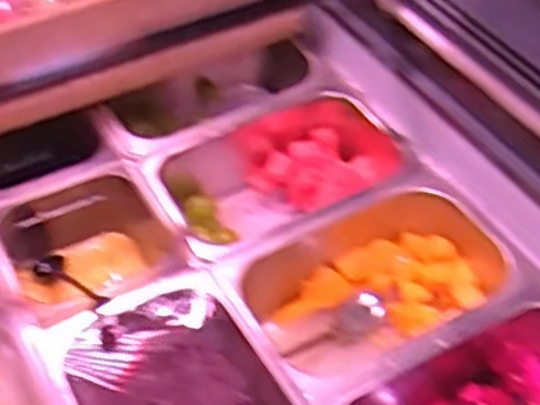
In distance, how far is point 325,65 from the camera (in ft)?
3.170

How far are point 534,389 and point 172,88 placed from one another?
57.0cm

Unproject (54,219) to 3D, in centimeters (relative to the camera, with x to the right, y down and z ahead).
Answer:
(-22.8, 1.7, 83.9)

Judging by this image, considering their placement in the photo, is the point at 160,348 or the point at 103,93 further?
the point at 103,93

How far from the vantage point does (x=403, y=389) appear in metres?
0.739

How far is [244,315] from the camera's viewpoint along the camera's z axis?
735 millimetres

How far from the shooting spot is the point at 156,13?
0.873m

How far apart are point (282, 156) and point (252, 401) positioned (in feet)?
1.035

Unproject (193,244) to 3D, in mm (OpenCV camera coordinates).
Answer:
(-77, 42, 812)

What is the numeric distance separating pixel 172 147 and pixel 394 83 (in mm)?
280

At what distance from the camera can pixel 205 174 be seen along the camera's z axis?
97.2cm

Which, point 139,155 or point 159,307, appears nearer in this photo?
point 159,307

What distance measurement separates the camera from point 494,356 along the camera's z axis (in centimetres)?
76.3

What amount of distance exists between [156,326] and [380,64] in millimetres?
431

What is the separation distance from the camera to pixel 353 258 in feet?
2.779

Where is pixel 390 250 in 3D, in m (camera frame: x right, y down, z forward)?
(0.124, 0.050, 0.850)

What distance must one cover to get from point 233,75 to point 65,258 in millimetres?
361

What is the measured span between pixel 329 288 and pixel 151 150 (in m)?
0.241

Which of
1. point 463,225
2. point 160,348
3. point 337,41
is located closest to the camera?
point 160,348

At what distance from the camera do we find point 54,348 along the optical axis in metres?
0.688

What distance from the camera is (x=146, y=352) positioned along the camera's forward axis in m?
0.706

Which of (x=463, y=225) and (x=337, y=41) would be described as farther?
(x=337, y=41)

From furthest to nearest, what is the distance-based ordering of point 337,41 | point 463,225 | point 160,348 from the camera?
point 337,41, point 463,225, point 160,348
